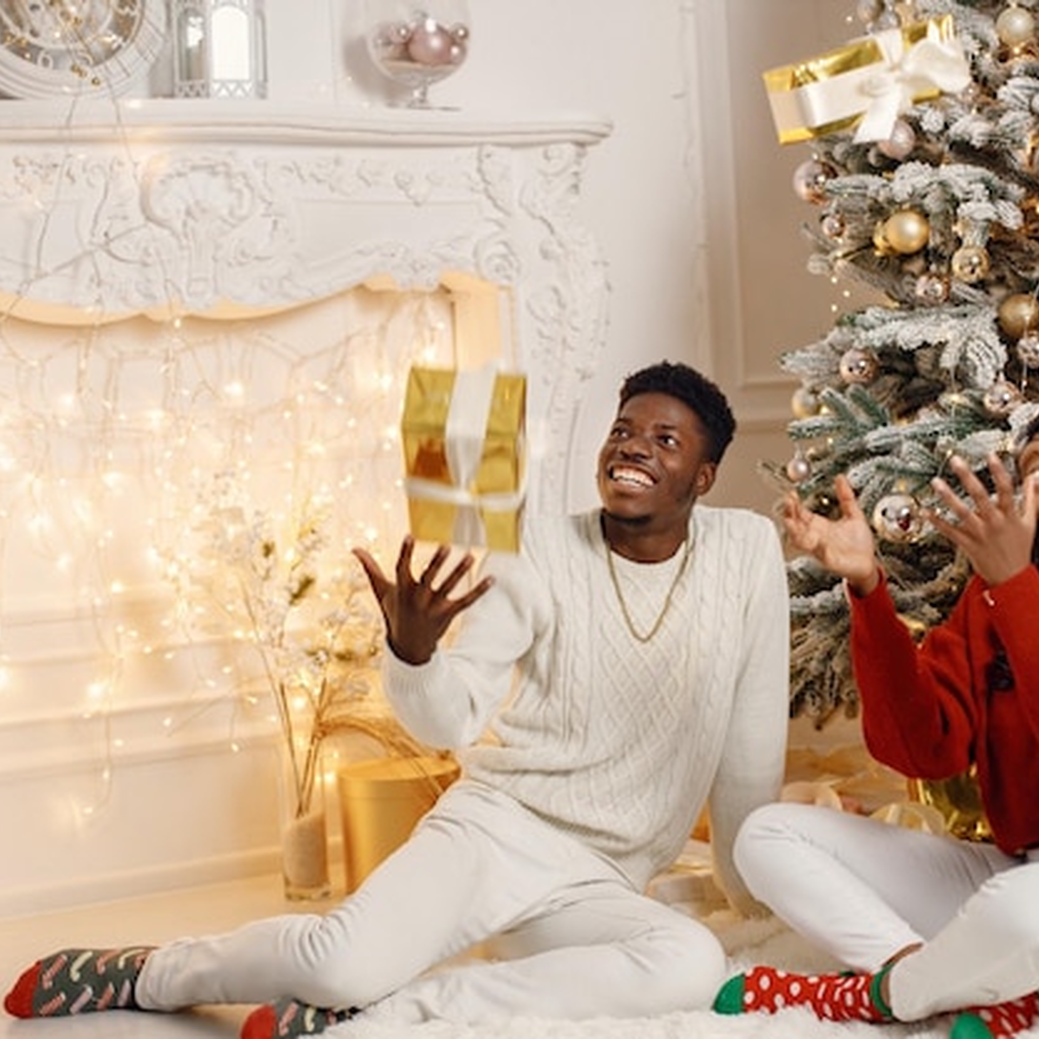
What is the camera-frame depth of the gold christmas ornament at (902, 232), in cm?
321.3
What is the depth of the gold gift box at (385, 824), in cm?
341.6
